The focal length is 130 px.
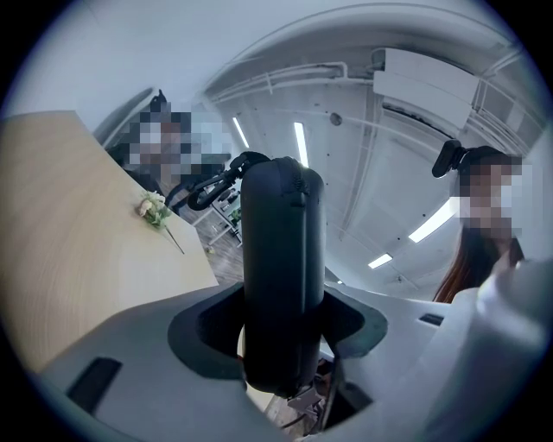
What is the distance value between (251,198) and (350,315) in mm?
95

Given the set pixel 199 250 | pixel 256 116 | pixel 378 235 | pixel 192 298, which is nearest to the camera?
pixel 192 298

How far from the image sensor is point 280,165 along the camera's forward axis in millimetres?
82

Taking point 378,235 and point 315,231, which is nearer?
point 315,231

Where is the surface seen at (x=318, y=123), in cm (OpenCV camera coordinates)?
(87.3, -211.8, 247.0)

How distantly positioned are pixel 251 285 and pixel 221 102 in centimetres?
526.3

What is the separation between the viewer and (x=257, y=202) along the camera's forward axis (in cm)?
8.1

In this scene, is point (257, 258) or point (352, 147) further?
point (352, 147)

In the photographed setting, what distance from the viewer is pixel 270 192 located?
0.259ft

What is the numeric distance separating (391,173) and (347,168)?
1.02 m

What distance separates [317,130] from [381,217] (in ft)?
8.31

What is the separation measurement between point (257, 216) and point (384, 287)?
557.4 cm

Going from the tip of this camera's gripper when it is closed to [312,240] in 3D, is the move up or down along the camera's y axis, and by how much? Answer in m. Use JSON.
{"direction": "up", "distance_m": 0.040}

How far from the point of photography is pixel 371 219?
2.91 metres

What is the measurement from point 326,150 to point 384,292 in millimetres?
5029

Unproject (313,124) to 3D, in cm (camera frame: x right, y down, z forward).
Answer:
(79.0, -218.9, 259.9)

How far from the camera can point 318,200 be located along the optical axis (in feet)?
0.27

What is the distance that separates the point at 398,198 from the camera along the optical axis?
196.3 centimetres

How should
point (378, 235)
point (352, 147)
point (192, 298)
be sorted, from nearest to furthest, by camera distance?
1. point (192, 298)
2. point (352, 147)
3. point (378, 235)

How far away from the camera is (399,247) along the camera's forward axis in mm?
2498

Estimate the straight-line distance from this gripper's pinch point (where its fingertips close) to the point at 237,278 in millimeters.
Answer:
3066

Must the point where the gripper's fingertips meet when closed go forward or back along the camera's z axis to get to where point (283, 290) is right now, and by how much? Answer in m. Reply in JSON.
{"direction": "back", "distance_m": 0.033}

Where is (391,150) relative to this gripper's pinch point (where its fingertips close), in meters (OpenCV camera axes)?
(1.809, -1.156, 1.464)

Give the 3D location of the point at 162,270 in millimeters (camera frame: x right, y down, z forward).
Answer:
(-388, 172, 330)

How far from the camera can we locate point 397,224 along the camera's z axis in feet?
7.48

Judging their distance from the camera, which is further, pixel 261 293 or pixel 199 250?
pixel 199 250

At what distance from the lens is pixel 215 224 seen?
3.93 m
